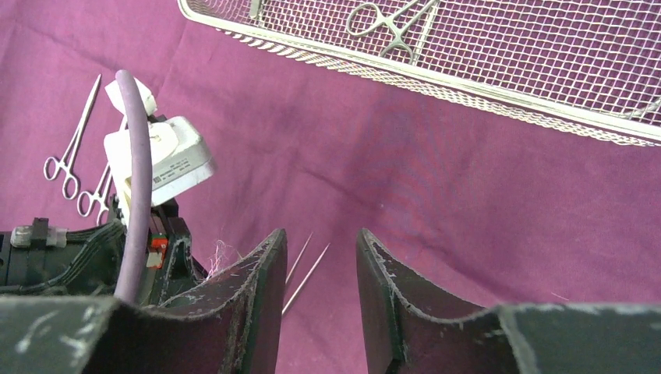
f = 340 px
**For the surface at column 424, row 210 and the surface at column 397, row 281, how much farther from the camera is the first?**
16.0 centimeters

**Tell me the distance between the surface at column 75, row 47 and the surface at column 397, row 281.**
51.3 centimeters

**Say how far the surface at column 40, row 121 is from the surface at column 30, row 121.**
2.4 centimeters

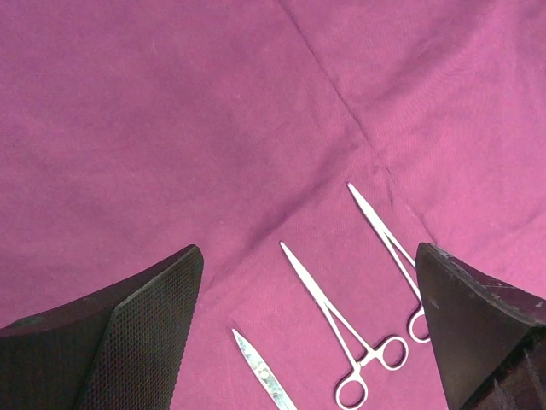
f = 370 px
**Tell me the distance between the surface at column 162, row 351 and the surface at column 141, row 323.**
1.8 centimeters

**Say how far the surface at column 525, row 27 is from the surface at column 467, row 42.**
7.0 centimeters

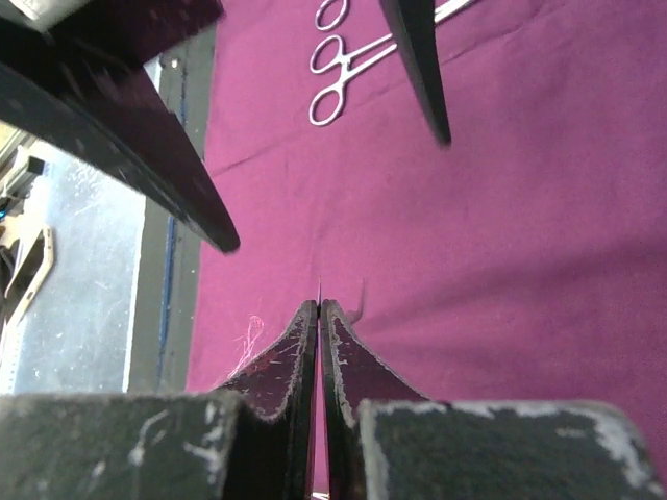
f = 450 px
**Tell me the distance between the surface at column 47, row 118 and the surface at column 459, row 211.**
17.5 centimeters

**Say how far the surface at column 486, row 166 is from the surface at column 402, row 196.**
4.8 centimeters

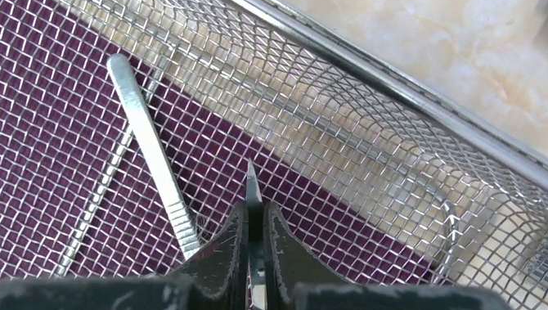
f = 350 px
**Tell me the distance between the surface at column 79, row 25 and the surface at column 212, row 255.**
11.8 centimeters

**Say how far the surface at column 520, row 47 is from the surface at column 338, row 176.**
9.4 centimeters

